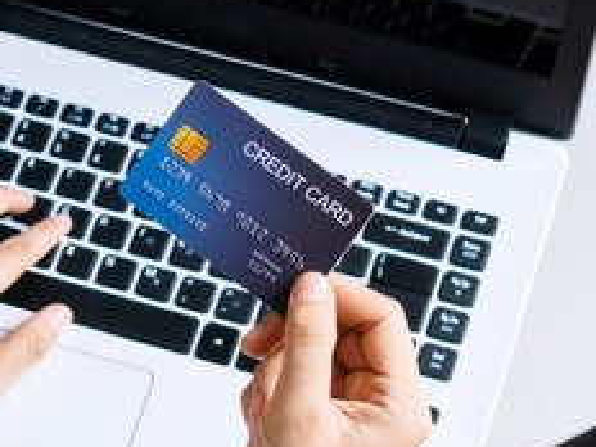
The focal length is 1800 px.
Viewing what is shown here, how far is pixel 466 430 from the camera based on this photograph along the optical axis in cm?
99

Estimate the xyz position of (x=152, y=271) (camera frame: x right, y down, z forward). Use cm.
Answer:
(-8, 3, 102)

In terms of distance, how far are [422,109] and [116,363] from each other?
24 cm

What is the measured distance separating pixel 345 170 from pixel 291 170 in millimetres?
204

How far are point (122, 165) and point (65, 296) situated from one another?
0.09m

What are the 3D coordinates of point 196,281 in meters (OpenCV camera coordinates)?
(-0.06, 0.03, 1.01)

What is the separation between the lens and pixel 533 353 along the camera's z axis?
116 centimetres

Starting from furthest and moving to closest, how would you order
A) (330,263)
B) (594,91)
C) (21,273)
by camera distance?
(594,91) → (21,273) → (330,263)

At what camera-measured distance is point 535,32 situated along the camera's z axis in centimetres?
101

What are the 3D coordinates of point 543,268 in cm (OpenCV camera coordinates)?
(16, 3, 118)

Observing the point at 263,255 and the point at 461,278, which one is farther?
the point at 461,278

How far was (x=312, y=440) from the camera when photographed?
0.84m

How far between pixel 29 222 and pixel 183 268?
0.10 metres

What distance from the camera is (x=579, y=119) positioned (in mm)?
1210

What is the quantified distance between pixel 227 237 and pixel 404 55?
231 millimetres

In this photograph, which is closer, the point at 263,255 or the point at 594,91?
the point at 263,255

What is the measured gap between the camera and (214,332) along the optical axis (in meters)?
1.01

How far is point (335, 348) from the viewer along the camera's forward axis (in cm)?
94

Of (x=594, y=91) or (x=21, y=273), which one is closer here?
(x=21, y=273)

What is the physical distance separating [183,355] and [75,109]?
173mm

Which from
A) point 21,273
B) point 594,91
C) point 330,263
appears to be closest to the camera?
point 330,263

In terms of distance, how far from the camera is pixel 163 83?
1.08 m

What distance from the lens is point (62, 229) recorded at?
1017mm
